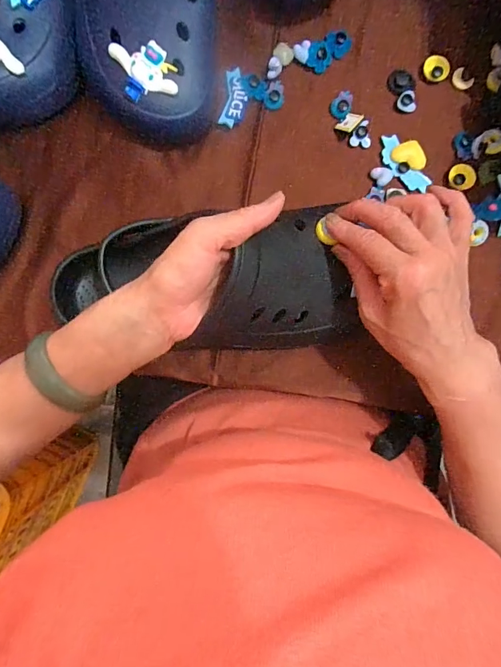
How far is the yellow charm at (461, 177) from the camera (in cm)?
38.1
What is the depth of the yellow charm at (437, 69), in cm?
39.0
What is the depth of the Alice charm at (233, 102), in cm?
38.2
